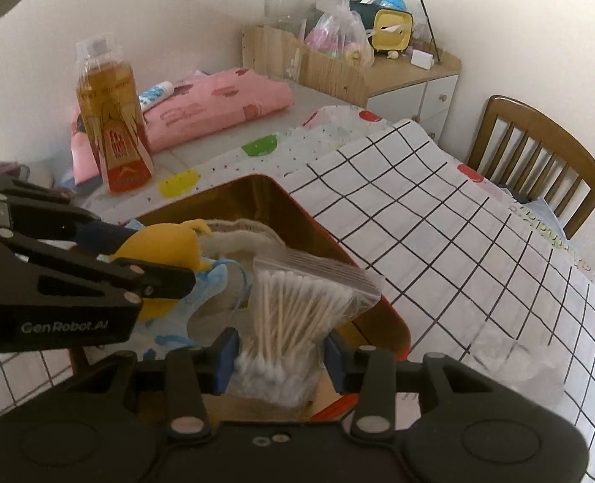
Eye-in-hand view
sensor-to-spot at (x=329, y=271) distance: 6.4 inches
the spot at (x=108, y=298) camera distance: 3.5 inches
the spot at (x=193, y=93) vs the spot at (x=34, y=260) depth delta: 16.7 inches
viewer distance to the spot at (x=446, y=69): 29.4 inches
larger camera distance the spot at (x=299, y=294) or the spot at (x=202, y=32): the spot at (x=202, y=32)
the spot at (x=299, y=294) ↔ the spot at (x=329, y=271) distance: 1.0 inches
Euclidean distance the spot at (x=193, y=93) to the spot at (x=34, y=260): 20.3 inches
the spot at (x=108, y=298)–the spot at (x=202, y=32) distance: 26.6 inches
